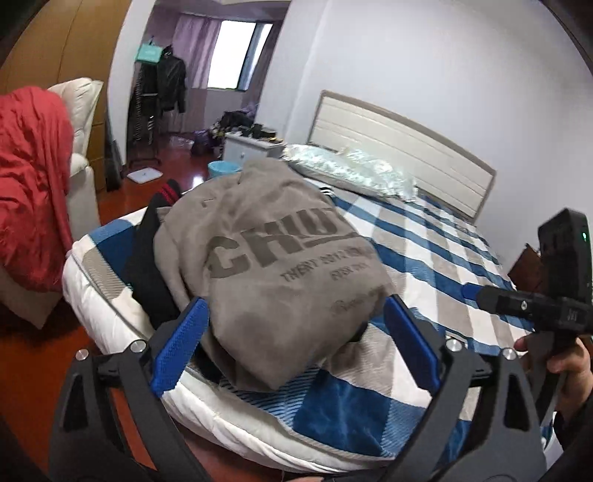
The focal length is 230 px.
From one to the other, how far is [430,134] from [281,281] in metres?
1.997

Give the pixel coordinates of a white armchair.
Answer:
[80,111]

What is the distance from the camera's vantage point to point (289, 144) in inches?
81.63

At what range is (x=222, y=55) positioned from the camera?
9.271 ft

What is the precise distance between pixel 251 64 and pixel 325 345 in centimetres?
415.6

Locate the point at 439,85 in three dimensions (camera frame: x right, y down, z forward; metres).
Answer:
(1.257, -1.359, 1.353)

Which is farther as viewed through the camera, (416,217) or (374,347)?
(416,217)

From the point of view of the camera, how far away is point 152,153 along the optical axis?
2133 mm

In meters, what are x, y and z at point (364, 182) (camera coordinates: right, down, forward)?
(0.399, -0.337, 1.262)

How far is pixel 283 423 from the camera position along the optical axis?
24.4cm

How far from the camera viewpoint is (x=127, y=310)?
0.323 m

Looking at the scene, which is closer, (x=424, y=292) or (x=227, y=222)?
(x=227, y=222)

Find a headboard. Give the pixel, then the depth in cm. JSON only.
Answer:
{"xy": [408, 148], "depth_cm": 168.6}

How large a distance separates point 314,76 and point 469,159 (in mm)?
1614

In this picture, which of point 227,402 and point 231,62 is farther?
point 231,62

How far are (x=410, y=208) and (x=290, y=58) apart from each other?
177.1 cm

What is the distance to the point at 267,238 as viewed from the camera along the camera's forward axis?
0.312 m

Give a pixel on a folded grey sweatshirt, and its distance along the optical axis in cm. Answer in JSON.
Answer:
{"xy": [274, 267], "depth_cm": 28.0}

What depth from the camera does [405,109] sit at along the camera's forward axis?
158.2 cm

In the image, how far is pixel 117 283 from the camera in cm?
35.4

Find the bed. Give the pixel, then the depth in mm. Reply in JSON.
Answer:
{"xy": [463, 260], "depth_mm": 989}
